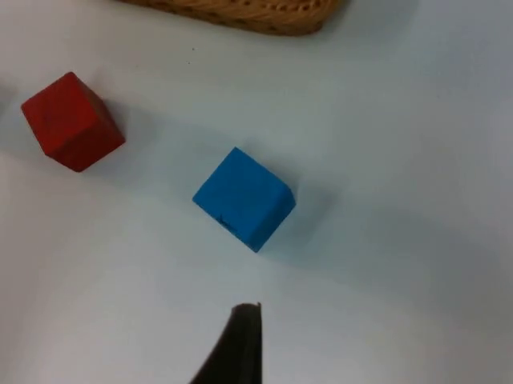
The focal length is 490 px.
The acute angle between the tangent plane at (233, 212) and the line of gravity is 89 degrees.
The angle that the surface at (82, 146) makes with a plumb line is 1 degree.
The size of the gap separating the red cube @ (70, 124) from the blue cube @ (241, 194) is 0.097 meters.
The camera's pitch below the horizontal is 72 degrees.
